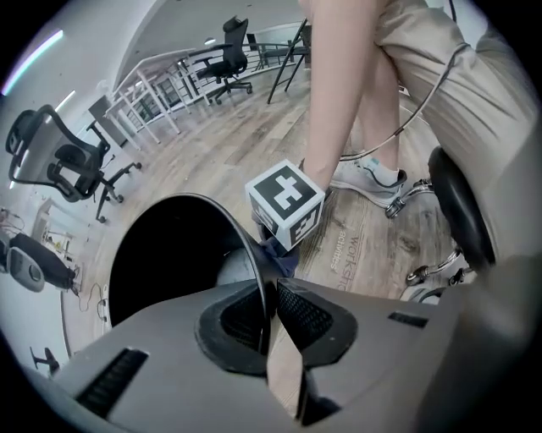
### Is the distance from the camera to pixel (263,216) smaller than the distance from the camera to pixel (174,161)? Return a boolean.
True

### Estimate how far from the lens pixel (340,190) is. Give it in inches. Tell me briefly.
The z-distance from the camera to pixel (340,190) is 15.0 inches.

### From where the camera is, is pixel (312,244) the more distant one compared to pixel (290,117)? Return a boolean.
False

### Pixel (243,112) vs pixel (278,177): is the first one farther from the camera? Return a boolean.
True

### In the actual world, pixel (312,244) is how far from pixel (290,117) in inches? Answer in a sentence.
Measured point to point, pixel (312,244) and pixel (290,117) are 30.3 inches apart.

